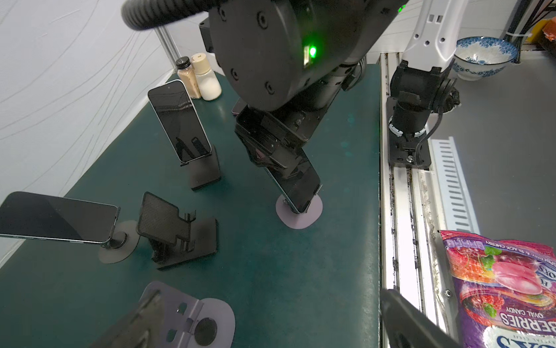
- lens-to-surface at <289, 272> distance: 35 cm
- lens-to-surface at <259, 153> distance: 22 cm
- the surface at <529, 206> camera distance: 35 cm
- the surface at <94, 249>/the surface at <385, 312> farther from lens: The surface at <94, 249>
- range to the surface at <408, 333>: 8 cm
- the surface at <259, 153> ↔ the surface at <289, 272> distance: 21 cm
